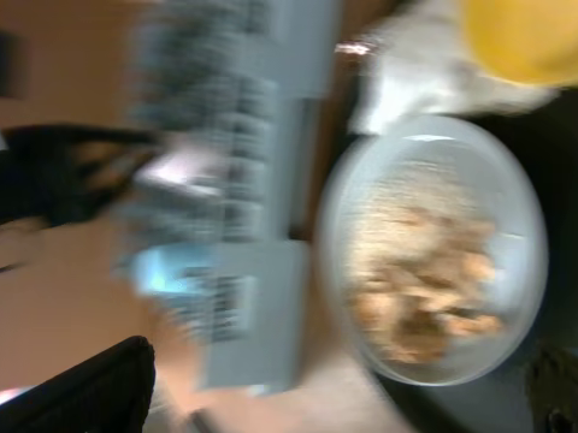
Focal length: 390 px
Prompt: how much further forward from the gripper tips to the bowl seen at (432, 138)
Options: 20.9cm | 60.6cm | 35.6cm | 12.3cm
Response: 20.9cm

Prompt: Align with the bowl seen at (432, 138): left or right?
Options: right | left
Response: right

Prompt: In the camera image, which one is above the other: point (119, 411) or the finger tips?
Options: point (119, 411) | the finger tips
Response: the finger tips

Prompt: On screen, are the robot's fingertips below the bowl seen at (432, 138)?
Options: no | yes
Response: yes

